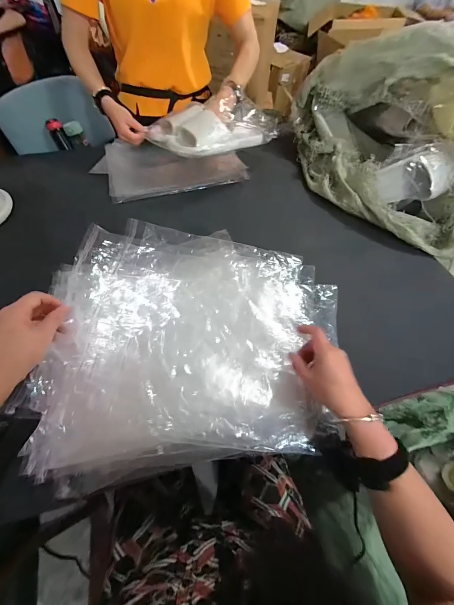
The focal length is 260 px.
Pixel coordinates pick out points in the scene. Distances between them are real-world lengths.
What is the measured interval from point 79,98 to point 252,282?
4.630ft

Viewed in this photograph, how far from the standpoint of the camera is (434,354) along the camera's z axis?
66.0 centimetres

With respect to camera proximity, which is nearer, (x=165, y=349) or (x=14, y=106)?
(x=165, y=349)

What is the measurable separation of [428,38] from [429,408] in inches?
40.30

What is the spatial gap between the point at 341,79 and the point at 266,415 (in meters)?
0.898

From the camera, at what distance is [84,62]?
2.277 feet

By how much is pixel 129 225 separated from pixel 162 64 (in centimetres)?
50.6

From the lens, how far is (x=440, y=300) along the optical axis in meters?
0.638

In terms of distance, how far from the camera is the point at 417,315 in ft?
2.273

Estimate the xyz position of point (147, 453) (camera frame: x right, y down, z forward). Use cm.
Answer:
(-11.5, 22.0, 37.2)

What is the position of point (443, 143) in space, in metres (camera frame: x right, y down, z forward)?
(0.515, -0.377, 0.608)

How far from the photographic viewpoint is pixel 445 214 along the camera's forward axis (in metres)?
0.627

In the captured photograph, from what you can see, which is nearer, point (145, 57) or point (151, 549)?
point (151, 549)

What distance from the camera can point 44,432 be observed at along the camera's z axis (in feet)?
1.257

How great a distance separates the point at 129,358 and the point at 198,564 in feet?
0.949

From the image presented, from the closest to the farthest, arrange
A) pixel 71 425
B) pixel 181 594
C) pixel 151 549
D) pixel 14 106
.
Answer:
pixel 181 594, pixel 71 425, pixel 151 549, pixel 14 106

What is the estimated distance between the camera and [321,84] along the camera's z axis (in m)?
0.739

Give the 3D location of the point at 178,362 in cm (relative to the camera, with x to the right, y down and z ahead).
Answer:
(-8.2, 10.2, 43.4)

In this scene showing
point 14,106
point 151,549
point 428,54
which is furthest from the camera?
point 14,106

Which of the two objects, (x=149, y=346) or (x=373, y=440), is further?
(x=149, y=346)

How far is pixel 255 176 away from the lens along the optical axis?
2.516ft

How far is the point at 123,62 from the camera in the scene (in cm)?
72.0

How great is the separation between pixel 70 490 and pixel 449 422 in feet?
3.070
